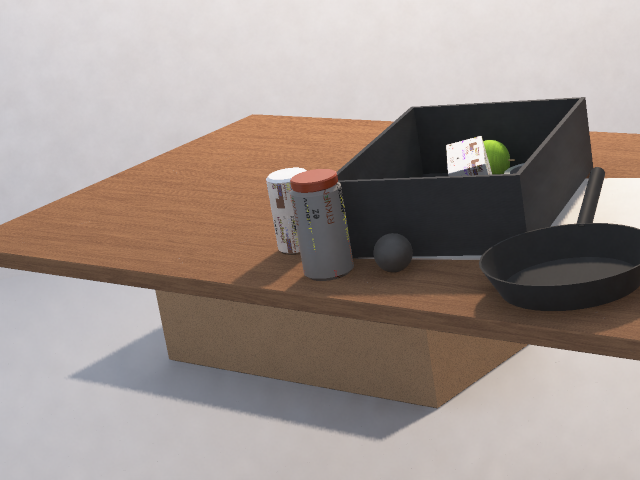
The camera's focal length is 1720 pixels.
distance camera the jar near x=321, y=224 2.47 m
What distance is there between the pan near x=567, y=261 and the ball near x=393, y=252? 0.25 m
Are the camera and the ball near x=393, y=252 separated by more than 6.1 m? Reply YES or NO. NO
